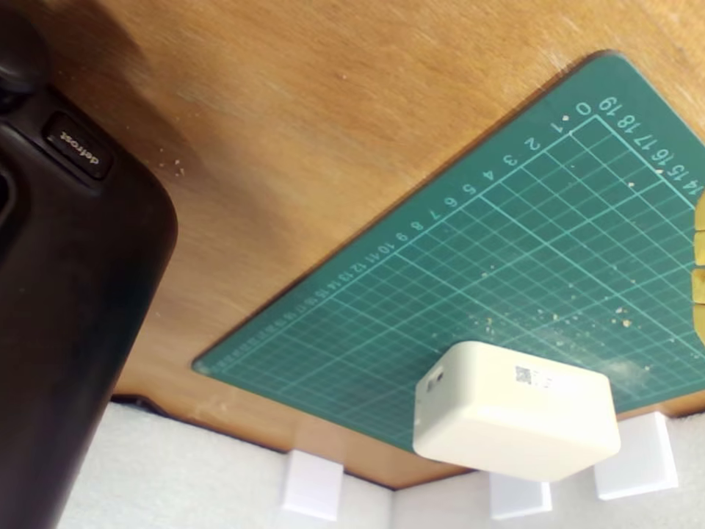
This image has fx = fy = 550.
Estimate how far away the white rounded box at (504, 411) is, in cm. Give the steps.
True size ≈ 15.9 cm
Edges: (415, 392), (618, 435)
Apparent size = √((618 − 415)² + (435 − 392)²) = 208 px
Distance = focal length × true size ÷ apparent size = 550 × 15.9 ÷ 208 = 42.0 cm
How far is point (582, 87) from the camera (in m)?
0.242
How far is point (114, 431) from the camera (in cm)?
55.5
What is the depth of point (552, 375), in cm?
42.4
